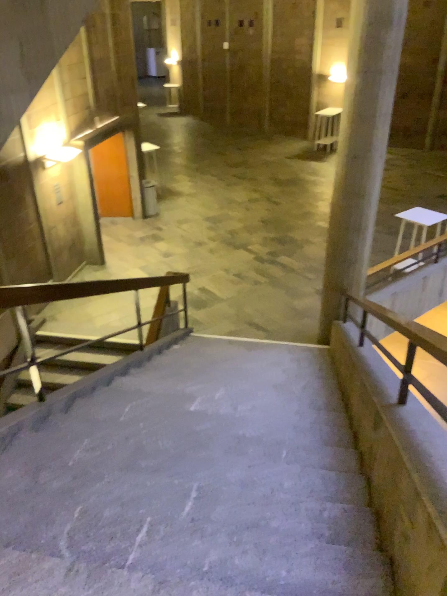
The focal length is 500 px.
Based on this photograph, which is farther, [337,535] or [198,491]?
[198,491]

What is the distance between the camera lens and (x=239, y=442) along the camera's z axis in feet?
9.59

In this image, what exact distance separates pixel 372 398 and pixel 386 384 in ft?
1.07

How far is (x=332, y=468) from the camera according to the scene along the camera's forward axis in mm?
2639

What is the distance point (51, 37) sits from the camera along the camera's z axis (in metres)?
3.23

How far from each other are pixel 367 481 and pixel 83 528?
4.29 ft

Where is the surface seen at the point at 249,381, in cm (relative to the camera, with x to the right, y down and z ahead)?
(23, 79, 434)

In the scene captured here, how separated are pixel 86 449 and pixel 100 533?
31.5 inches

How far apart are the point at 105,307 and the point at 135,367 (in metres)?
0.74

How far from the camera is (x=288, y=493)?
7.62 ft

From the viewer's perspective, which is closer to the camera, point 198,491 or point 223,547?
point 223,547

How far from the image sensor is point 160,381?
4184 millimetres

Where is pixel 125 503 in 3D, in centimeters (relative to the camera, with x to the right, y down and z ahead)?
(-42, 91, 214)

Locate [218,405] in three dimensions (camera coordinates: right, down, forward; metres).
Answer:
(-0.03, 0.83, 3.63)

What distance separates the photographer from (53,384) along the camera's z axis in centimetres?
343

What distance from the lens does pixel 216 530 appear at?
1.98 meters

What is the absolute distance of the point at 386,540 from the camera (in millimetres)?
1845

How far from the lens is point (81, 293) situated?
3.25m

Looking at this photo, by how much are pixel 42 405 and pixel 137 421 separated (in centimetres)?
60

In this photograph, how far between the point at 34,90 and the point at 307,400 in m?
2.87
